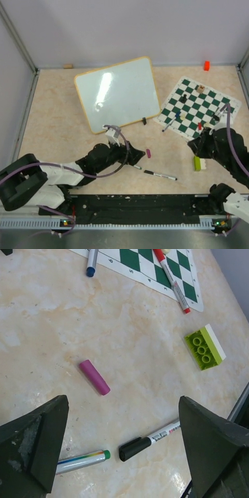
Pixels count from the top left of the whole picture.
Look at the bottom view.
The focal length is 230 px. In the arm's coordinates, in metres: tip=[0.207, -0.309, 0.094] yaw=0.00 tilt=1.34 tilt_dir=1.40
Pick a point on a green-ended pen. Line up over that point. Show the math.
Green-ended pen: pixel (82, 460)
Spot straight below the gripper: (69, 422)
Offset right in the image ≈ 0.012 m
Offset up in the image ≈ -0.033 m
Image right, in the arm's axes = (cos(yaw), sin(yaw)) = (cos(0.00), sin(0.00)) = (1.000, 0.000)
Image up, in the arm's axes = (-sin(yaw), cos(yaw)) = (0.000, 1.000)
Move = offset right × image right + offset up × image up = 0.012 × (1.000, 0.000) + (-0.033) × (0.000, 1.000) = (0.012, -0.033) m
Target = tip + move = (0.207, -0.309) + (0.012, -0.033) = (0.219, -0.342) m
Distance to move = √(0.012² + (-0.033)²) = 0.035 m
Lined up before the move (within 0.02 m)? 0.035 ≥ 0.02, so no
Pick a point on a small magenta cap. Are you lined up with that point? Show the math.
Small magenta cap: pixel (94, 376)
Spot straight below the gripper: (69, 422)
Offset right in the image ≈ 0.018 m
Offset up in the image ≈ 0.048 m
Image right, in the arm's axes = (cos(yaw), sin(yaw)) = (cos(0.00), sin(0.00)) = (1.000, 0.000)
Image up, in the arm's axes = (-sin(yaw), cos(yaw)) = (0.000, 1.000)
Move = offset right × image right + offset up × image up = 0.018 × (1.000, 0.000) + 0.048 × (0.000, 1.000) = (0.018, 0.048) m
Target = tip + move = (0.207, -0.309) + (0.018, 0.048) = (0.225, -0.261) m
Distance to move = √(0.018² + 0.048²) = 0.051 m
Lined up (within 0.02 m)? 0.051 ≥ 0.02, so no
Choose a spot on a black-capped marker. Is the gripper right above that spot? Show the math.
Black-capped marker: pixel (146, 442)
Spot straight below the gripper: (69, 422)
Offset right in the image ≈ 0.088 m
Offset up in the image ≈ -0.012 m
Image right, in the arm's axes = (cos(yaw), sin(yaw)) = (cos(0.00), sin(0.00)) = (1.000, 0.000)
Image up, in the arm's axes = (-sin(yaw), cos(yaw)) = (0.000, 1.000)
Move = offset right × image right + offset up × image up = 0.088 × (1.000, 0.000) + (-0.012) × (0.000, 1.000) = (0.088, -0.012) m
Target = tip + move = (0.207, -0.309) + (0.088, -0.012) = (0.295, -0.321) m
Distance to move = √(0.088² + (-0.012)²) = 0.089 m
Lined up (within 0.02 m)? 0.089 ≥ 0.02, so no
